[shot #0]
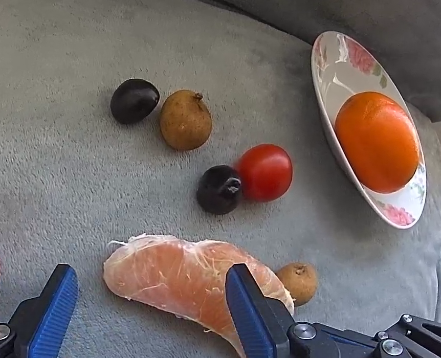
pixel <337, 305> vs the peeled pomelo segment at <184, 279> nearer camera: the peeled pomelo segment at <184, 279>
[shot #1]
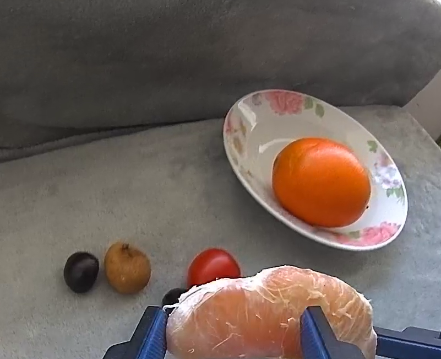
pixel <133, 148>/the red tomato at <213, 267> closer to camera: the red tomato at <213, 267>
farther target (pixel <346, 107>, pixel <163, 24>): pixel <346, 107>
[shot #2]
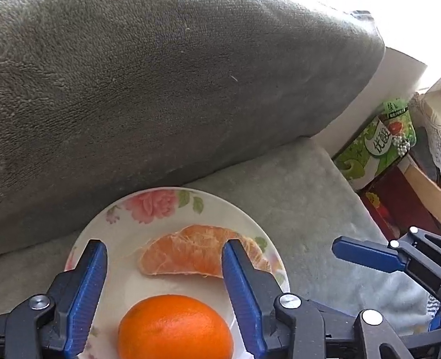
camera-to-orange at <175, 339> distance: 14.6 centimetres
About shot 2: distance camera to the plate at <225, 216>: 25.2 centimetres
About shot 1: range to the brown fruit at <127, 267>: 17.9 centimetres
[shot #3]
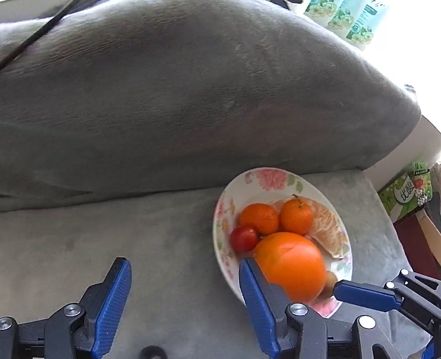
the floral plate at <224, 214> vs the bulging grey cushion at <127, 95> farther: the floral plate
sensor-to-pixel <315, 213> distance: 25.7 centimetres
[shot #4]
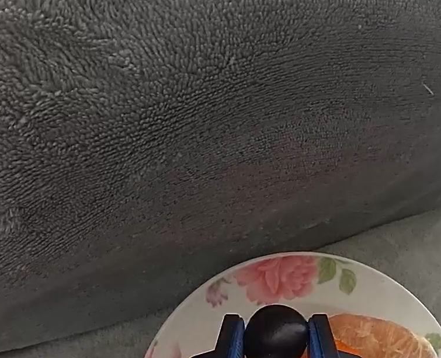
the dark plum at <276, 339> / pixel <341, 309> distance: 9.6 centimetres
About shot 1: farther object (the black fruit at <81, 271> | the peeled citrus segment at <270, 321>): the black fruit
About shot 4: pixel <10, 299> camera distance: 10.8 centimetres
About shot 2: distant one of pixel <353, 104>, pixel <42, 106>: pixel <353, 104>
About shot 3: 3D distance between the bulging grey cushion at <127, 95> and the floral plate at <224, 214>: 14.2 centimetres
